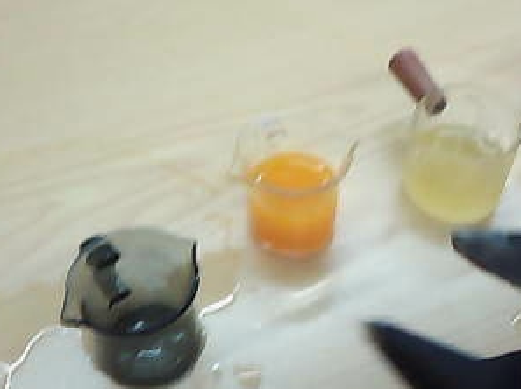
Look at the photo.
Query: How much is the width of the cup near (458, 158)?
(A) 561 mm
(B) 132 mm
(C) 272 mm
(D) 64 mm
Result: D
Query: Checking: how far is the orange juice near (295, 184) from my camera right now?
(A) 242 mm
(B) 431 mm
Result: B
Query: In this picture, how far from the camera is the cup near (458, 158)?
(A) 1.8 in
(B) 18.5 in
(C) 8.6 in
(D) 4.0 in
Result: B
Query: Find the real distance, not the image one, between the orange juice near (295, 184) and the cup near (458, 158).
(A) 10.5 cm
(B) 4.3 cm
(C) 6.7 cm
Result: A
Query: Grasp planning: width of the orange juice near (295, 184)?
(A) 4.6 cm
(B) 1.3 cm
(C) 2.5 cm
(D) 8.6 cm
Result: A
